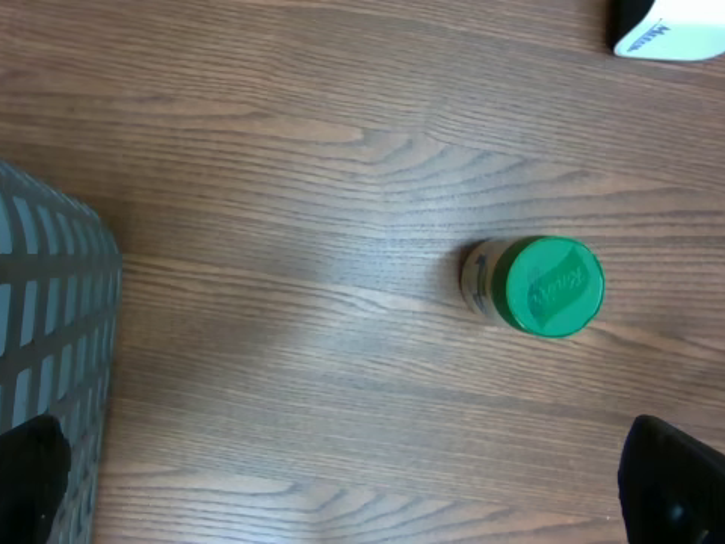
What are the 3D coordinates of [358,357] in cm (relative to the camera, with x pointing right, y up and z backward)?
(-0.4, -6.8, -39.1)

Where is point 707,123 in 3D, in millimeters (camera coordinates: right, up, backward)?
(280, 121, -424)

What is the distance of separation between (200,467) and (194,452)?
0.013 m

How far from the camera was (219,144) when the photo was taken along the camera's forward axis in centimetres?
36.6

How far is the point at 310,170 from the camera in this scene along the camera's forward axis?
378 mm

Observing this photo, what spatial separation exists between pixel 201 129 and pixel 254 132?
0.040 m

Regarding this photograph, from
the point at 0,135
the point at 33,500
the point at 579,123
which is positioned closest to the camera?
the point at 33,500

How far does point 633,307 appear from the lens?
42.3 cm

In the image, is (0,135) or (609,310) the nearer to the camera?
(0,135)

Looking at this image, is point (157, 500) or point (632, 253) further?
point (632, 253)

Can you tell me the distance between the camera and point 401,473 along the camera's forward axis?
40.2 cm

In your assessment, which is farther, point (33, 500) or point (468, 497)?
point (468, 497)

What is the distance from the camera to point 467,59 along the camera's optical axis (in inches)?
15.43

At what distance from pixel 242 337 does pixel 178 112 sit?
17.9cm

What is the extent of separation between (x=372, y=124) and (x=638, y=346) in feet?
0.935

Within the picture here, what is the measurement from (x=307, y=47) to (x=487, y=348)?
0.903ft

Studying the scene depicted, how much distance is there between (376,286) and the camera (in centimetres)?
39.0

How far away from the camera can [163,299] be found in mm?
366

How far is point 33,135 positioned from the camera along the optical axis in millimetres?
345

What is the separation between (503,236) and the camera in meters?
0.403

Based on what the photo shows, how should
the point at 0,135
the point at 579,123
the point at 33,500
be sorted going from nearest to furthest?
the point at 33,500
the point at 0,135
the point at 579,123

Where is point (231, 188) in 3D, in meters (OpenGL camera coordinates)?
(-0.101, 0.064, -0.369)

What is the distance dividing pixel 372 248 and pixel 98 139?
0.224 m
